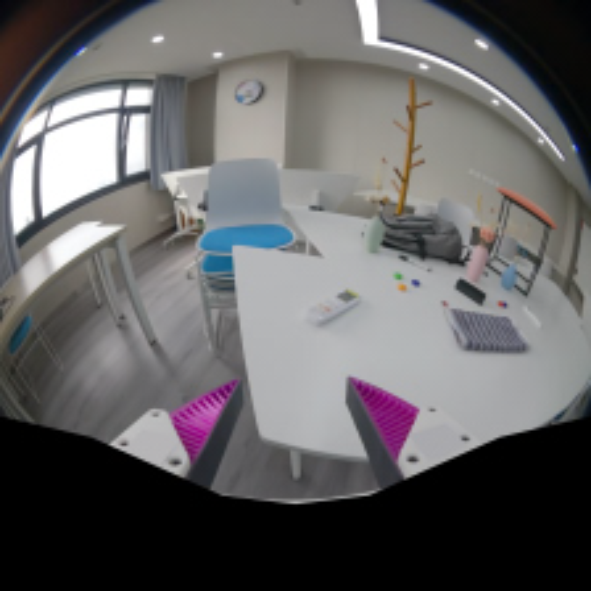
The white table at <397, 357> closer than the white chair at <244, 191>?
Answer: Yes.
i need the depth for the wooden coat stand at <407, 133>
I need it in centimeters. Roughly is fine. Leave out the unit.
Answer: 106
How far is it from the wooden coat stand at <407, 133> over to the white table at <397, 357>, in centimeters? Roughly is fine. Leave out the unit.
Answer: 140
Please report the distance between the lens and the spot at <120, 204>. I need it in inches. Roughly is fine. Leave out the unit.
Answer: 80
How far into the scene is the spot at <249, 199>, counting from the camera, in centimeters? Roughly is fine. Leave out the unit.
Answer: 118
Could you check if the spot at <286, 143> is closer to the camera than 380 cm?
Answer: Yes.
